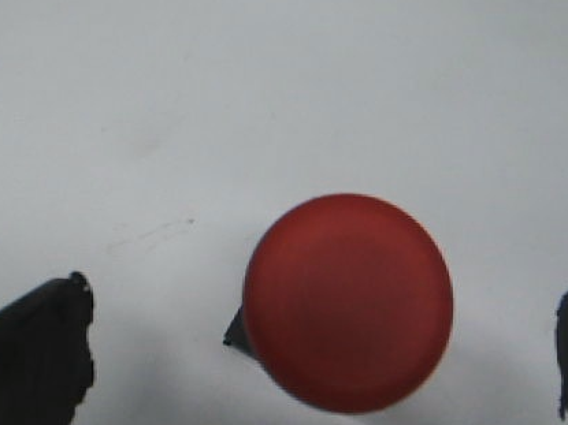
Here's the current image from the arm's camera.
**How far is pixel (x=545, y=261) from me, looking through this camera, in centimeters?**
20.4

**whats closer to the camera pixel (x=353, y=92) or pixel (x=327, y=224)**
pixel (x=327, y=224)

**What's farther from the viewpoint: pixel (x=184, y=420) or pixel (x=75, y=332)?**
pixel (x=184, y=420)

**How far does pixel (x=498, y=357) lie from the point of view of this shot, in centimeters?**
19.5

**how far between pixel (x=184, y=420) and pixel (x=327, y=224)
Measure in centimeters.**
8.7

**How far is pixel (x=548, y=104) from me, looking through this camera, in centimeters?**
21.8

**From pixel (x=545, y=261), how far is pixel (x=548, y=104), in centimeters?**
5.3

**So how far is pixel (x=75, y=332) from pixel (x=353, y=92), in centimeters?**
13.4

